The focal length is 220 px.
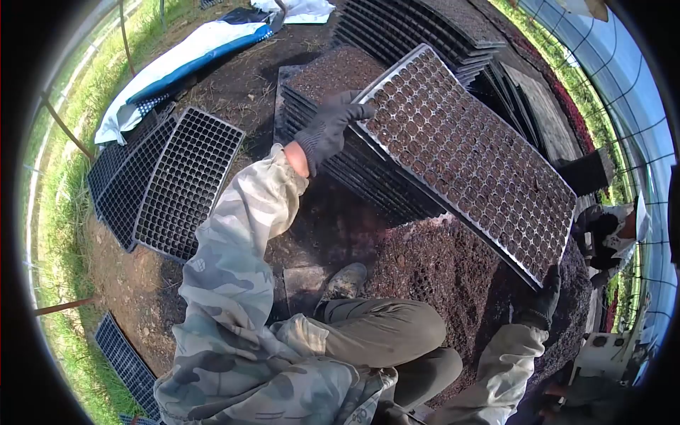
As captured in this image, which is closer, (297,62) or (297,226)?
(297,226)

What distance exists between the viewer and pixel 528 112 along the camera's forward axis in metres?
1.028

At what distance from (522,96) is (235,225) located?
1851 mm

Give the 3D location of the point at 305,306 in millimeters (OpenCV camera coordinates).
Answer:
(-159, 307, 670)

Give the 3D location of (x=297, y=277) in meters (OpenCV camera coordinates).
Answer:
(-0.185, 0.212, 0.687)

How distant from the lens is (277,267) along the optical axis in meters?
0.689

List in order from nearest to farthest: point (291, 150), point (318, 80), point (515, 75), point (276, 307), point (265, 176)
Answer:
1. point (265, 176)
2. point (291, 150)
3. point (318, 80)
4. point (276, 307)
5. point (515, 75)

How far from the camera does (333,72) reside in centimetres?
49.6

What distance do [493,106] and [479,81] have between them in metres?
0.180

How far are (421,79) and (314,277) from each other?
2.115 ft

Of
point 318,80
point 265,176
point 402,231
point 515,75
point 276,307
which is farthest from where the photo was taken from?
point 515,75

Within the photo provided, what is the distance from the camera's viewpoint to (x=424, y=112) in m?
0.354

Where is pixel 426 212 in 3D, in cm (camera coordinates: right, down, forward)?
(19.3, -0.5, 55.4)

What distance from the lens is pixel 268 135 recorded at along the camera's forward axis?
2.605 ft

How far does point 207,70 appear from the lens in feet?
2.469

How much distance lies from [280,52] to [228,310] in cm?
126.8

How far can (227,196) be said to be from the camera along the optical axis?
0.862 feet

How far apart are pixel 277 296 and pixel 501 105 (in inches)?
50.26

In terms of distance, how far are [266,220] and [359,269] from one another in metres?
0.478

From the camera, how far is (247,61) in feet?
2.827

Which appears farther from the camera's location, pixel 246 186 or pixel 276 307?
pixel 276 307

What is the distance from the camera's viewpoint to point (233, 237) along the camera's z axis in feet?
0.795

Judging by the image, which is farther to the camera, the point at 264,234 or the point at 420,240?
the point at 420,240
